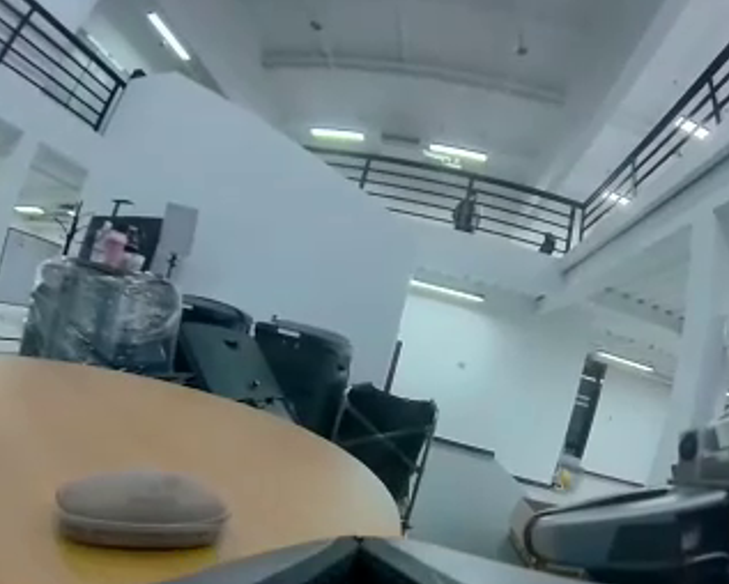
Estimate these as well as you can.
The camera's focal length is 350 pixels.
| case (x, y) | (141, 509) |
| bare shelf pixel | no bare shelf in this image |
